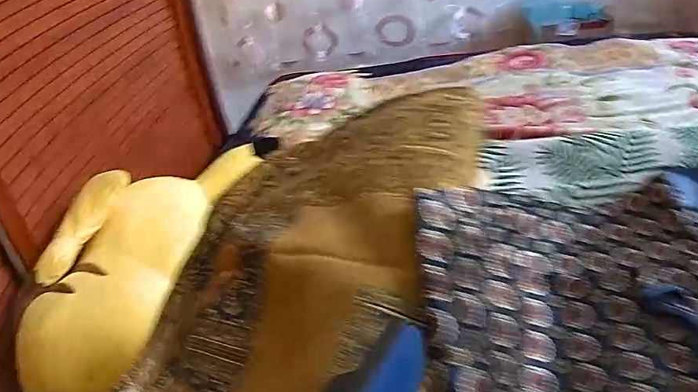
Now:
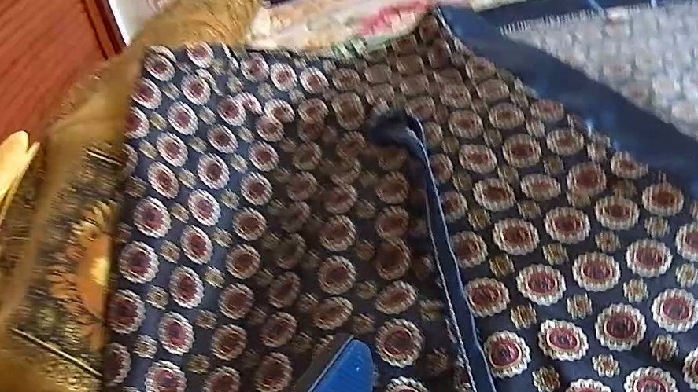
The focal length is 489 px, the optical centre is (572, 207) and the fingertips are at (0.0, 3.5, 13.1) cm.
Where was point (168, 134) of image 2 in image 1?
[462, 294]
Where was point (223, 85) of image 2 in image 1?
[485, 234]
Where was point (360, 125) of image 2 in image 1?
[626, 290]
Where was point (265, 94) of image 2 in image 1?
[518, 244]
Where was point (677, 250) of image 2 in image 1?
out of view
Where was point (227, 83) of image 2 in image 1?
[488, 232]
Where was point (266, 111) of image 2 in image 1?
[527, 264]
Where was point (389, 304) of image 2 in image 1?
out of view
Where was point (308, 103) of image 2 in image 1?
[560, 256]
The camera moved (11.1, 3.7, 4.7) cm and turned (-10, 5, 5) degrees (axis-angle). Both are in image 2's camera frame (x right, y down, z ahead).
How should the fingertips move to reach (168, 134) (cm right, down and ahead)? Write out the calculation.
Match in image 1: (462, 294)
Lens distortion: too large to triangulate
Estimated depth ≈ 15.5 cm
Right of the camera ≈ -17.5 cm
Down from the camera ≈ -3.2 cm
From the fingertips = (right, down, depth) - fingertips = (-17.5, -3.2, 15.5) - (0.0, 3.5, 13.1) = (-17.5, -6.7, 2.4) cm
Between the fingers? no
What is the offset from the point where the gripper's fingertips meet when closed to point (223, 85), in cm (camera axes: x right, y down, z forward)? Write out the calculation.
Match in image 1: (485, 234)
Lens distortion: too large to triangulate
Estimated depth ≈ 19.5 cm
Right of the camera ≈ -17.7 cm
Down from the camera ≈ -6.2 cm
From the fingertips = (right, down, depth) - fingertips = (-17.7, -6.2, 19.5) - (0.0, 3.5, 13.1) = (-17.7, -9.7, 6.4) cm
Between the fingers? no
